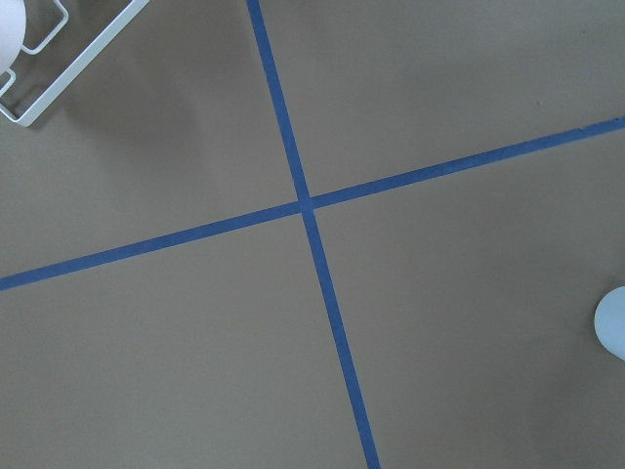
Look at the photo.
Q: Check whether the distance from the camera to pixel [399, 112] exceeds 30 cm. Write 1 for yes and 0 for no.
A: 1
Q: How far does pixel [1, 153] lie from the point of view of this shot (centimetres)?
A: Around 36.9 cm.
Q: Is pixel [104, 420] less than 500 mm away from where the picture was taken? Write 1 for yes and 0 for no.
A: 1
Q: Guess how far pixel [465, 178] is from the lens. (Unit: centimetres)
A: 36.9 cm.
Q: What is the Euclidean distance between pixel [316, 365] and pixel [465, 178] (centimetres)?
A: About 19.4 cm apart.
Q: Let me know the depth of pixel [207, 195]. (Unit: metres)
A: It's about 0.369 m away.
